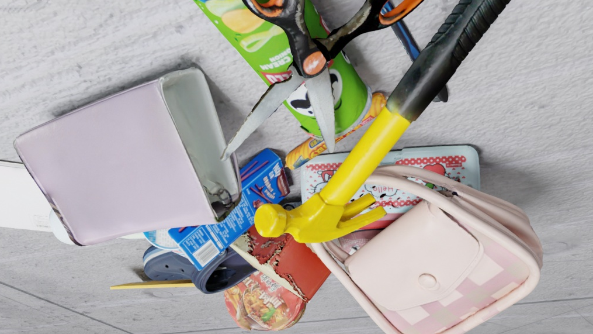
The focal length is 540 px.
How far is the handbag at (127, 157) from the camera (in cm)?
54.9
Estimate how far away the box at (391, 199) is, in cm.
64.2
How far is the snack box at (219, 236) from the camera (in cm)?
65.4
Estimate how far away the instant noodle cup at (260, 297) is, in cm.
94.0
